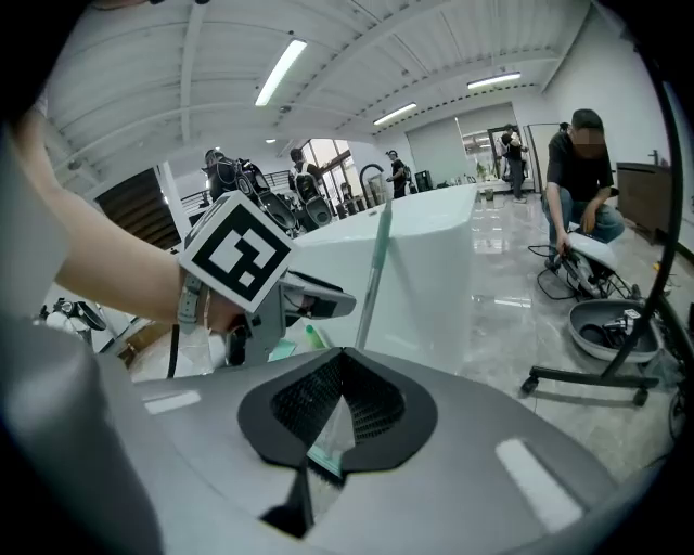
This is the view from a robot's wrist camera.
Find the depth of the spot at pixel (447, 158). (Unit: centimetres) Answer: Roughly 367.0 centimetres
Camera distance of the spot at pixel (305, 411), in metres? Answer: Roughly 0.069 metres
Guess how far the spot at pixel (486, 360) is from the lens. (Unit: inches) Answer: Roughly 17.8 inches
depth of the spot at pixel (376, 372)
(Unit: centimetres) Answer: Roughly 7.2 centimetres
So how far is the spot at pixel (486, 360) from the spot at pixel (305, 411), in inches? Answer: Roughly 27.5 inches
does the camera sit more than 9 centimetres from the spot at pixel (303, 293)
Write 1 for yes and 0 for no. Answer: 1
